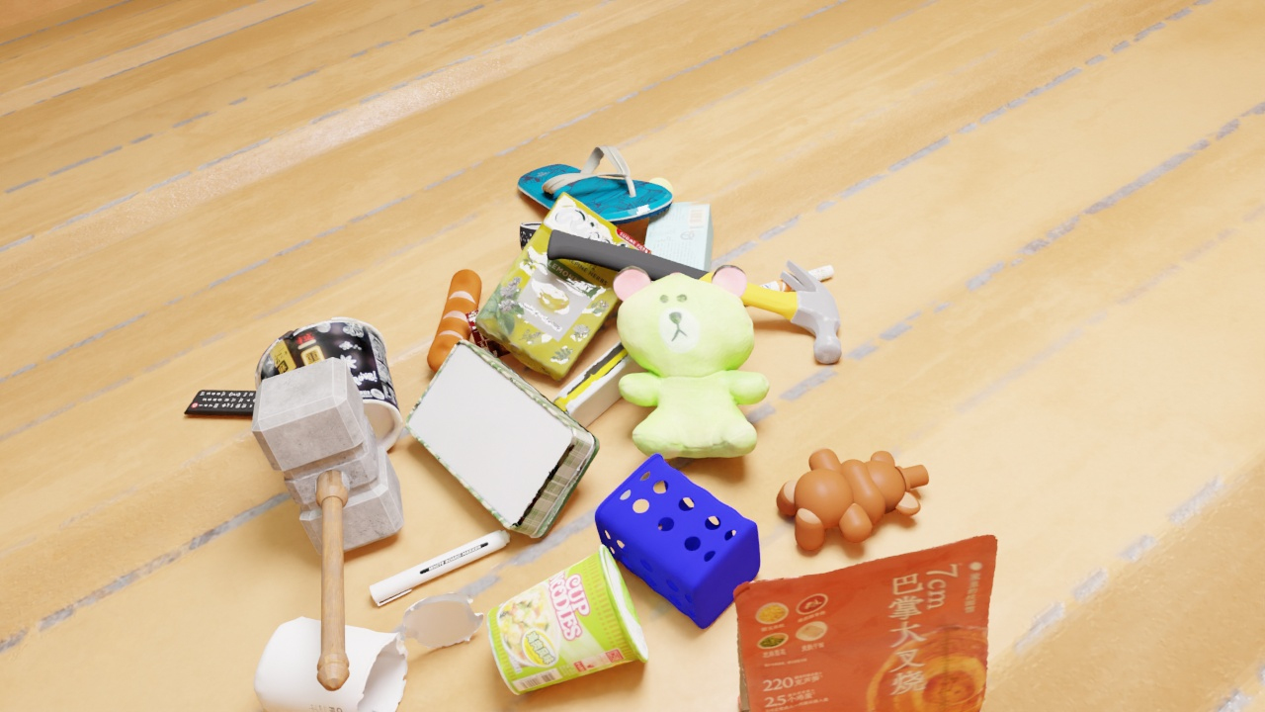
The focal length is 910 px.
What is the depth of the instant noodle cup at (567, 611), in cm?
72.9
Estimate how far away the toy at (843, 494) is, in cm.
80.3
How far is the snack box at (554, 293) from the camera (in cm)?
99.4
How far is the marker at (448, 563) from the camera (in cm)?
83.2
